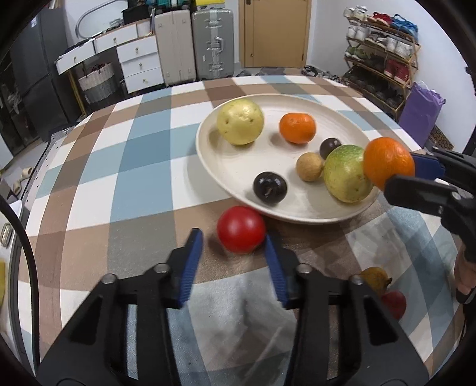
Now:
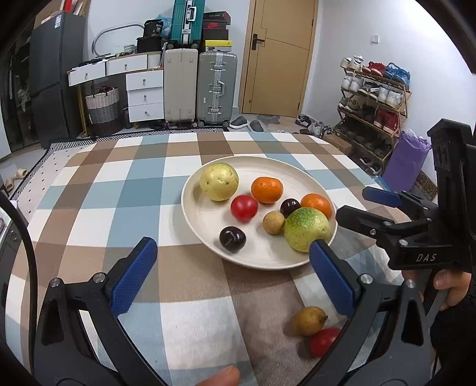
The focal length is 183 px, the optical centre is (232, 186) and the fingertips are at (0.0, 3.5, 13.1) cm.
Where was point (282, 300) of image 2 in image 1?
[335, 261]
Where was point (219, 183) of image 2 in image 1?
[241, 121]
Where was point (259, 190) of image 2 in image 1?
[291, 128]
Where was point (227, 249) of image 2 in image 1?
[265, 202]
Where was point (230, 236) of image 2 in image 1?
[268, 184]
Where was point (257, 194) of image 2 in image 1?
[288, 133]
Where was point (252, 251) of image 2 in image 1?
[295, 202]
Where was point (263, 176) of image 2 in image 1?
[291, 112]
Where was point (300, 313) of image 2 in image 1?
[365, 275]
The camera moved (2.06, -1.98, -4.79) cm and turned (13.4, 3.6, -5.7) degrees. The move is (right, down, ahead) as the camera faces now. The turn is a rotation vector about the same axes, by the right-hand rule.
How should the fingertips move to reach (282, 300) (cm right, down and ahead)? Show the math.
Same point in image 1: (335, 261)
Lens distortion: too large to triangulate
Depth by eye ~ 16.6 cm
Right of the camera ~ 5.4 cm
Down from the camera ~ 12.5 cm
Offset = (right, down, depth) - fingertips = (5.4, 12.5, 16.6) - (0.0, 3.5, 13.1) = (5.4, 9.0, 3.5) cm
Between the fingers? no
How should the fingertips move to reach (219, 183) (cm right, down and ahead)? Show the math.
Same point in image 1: (241, 121)
Lens distortion: too large to triangulate
Depth by eye ~ 24.5 cm
Right of the camera = (x - centre x) * depth / focal length = (219 - 232) * 24.5 / 183 = -1.7 cm
Down from the camera = (y - centre y) * depth / focal length = (183 - 186) * 24.5 / 183 = -0.4 cm
Offset = (right, down, depth) - fingertips = (-1.7, -0.4, 24.5) - (0.0, 3.5, 13.1) = (-1.7, -3.9, 11.4) cm
Between the fingers? no
